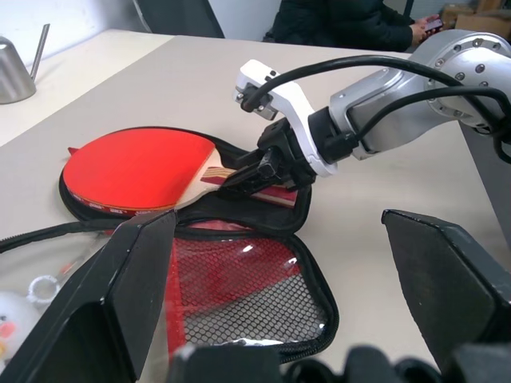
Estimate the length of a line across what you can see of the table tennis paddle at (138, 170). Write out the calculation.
Actual size ≈ 16.5 cm
Opposite edges: (63, 182), (221, 159)
Apparent size = sqrt((221 - 63)^2 + (182 - 159)^2) = 160 px
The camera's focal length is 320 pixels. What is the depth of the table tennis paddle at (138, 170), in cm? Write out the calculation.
Depth = focal length * actual size / apparent size = 320 * 16.5 / 160 = 33.0 cm
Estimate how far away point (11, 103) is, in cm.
54.4
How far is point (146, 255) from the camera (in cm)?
7.6
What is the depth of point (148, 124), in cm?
46.7
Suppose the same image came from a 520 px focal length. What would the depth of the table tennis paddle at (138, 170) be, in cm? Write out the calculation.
Depth = focal length * actual size / apparent size = 520 * 16.5 / 160 = 53.6 cm
